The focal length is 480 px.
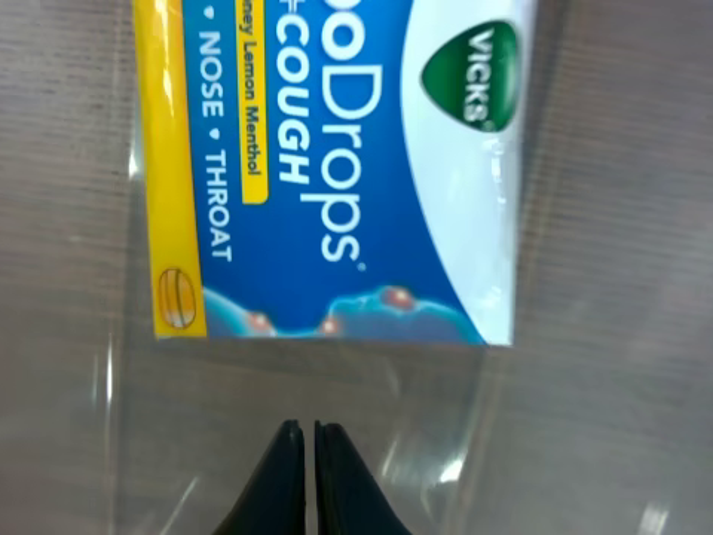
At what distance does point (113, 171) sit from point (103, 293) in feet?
0.119

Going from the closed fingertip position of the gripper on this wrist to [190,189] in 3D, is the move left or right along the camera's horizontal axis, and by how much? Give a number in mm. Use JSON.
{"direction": "left", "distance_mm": 26}

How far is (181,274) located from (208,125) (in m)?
0.031

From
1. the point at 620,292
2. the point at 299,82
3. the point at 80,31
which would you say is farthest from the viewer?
the point at 620,292

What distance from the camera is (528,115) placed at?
0.132 metres

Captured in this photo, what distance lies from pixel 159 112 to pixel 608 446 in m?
0.159

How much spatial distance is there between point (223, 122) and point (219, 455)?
0.108 m

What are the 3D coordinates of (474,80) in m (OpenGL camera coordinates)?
(0.022, 0.035, -0.092)

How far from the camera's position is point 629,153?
0.445 feet

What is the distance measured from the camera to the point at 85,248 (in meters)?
0.135

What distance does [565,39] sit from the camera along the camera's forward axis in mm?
128

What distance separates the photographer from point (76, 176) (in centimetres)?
13.1

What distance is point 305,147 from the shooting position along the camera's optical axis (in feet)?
0.302

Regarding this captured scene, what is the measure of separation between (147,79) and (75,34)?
2.23 inches

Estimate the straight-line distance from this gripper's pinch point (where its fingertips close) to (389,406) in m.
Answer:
0.058

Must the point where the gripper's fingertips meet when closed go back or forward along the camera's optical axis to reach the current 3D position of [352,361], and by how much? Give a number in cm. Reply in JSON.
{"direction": "forward", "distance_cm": 5.1}

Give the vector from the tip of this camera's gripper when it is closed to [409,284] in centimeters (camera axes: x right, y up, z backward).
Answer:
(1.8, 3.1, -0.7)

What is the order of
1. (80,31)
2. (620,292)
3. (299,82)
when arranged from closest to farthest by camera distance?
(299,82)
(80,31)
(620,292)

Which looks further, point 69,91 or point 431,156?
point 69,91

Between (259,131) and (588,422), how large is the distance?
132mm

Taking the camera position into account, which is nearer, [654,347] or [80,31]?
[80,31]

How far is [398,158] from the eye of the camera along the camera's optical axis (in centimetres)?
9.5

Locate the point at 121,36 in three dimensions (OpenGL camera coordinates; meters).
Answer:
(-0.063, 0.062, -0.124)

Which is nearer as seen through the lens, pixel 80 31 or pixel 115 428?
pixel 80 31

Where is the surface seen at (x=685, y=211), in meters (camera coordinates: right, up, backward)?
(0.091, 0.016, -0.140)

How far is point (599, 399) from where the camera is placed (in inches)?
5.98

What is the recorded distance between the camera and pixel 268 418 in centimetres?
14.9
